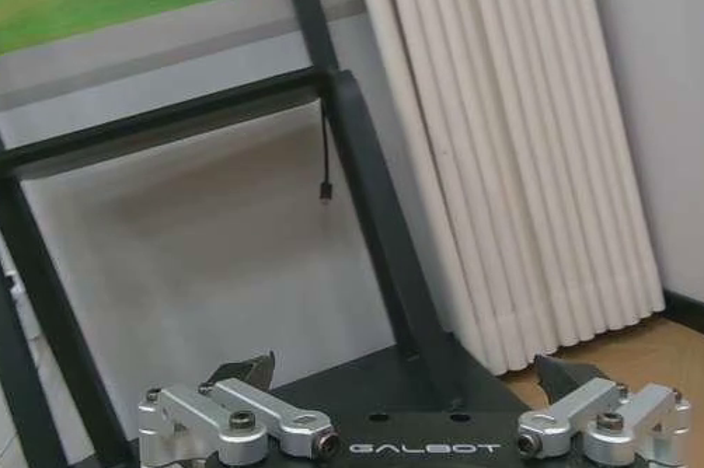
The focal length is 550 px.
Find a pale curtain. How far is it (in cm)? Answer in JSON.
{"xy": [498, 109], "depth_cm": 90.7}
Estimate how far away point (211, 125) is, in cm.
82.6
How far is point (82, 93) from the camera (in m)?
0.923
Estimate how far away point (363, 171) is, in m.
0.759
